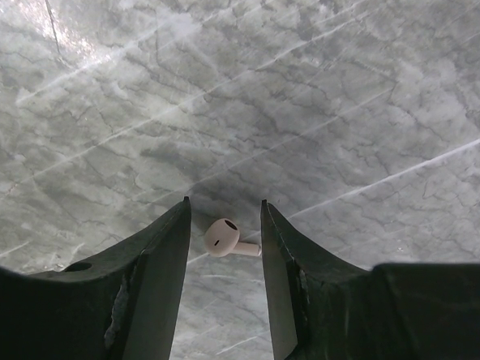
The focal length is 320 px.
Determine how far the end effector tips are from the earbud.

1.5 centimeters

